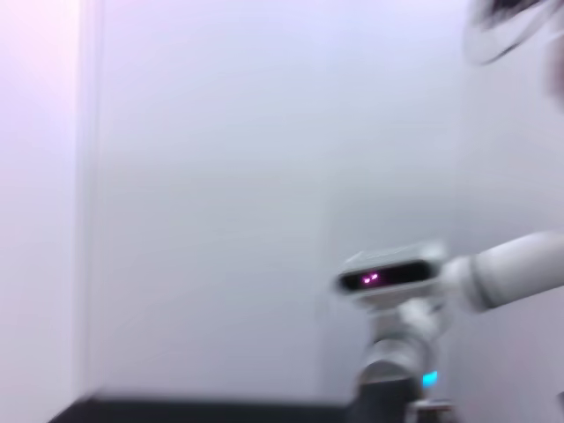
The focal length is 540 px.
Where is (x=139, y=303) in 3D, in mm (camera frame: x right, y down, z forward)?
(-210, 139, 832)

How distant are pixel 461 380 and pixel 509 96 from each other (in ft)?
1.338

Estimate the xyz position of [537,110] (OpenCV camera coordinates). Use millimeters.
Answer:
(356, -141, 740)

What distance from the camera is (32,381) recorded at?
2.457ft

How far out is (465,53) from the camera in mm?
749

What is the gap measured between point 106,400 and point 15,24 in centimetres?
55.1

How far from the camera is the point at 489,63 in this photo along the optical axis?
0.746 m

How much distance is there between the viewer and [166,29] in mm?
803

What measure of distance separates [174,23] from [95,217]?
31.7 centimetres

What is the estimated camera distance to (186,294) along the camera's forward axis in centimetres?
82.5

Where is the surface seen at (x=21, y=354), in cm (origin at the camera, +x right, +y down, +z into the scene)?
(-34.1, 18.9, 72.7)

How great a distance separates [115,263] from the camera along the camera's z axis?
2.731 feet

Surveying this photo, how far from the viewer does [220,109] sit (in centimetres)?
80.3

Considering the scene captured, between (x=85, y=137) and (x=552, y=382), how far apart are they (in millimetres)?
762

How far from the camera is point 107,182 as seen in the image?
829mm

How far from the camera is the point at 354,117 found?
30.57 inches

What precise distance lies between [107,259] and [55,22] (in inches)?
13.66
